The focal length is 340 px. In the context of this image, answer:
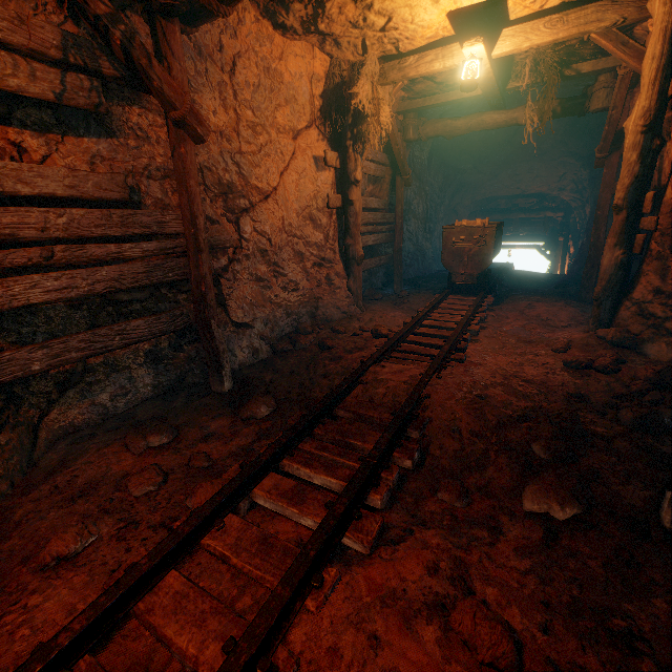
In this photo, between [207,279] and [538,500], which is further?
[207,279]

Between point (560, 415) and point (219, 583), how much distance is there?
2.94m

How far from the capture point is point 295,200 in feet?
18.8

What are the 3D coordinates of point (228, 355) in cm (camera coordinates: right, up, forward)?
(-132, -24, 412)

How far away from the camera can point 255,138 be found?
475cm

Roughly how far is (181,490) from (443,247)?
638cm

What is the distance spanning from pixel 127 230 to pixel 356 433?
283 centimetres

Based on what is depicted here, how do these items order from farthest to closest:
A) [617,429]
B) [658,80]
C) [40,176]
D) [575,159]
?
[575,159] > [658,80] > [617,429] > [40,176]

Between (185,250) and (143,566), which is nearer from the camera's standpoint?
(143,566)

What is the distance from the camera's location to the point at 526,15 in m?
4.72

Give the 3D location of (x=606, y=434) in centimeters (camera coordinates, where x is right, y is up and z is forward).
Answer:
(239, -87, 296)

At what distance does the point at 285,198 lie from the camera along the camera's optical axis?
5.42m

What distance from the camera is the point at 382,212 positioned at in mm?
8188

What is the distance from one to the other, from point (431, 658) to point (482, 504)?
116 cm

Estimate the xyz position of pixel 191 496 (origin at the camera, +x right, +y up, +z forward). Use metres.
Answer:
(-0.98, -1.09, 2.28)

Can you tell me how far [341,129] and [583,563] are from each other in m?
6.60

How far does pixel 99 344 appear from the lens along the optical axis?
3.07m

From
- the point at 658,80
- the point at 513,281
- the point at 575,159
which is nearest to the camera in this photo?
the point at 658,80

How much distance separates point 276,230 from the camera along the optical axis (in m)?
5.25

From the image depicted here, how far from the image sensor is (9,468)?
2545mm

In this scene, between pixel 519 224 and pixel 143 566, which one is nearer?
pixel 143 566

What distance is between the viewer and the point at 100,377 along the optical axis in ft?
11.5

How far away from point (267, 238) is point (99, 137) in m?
2.34
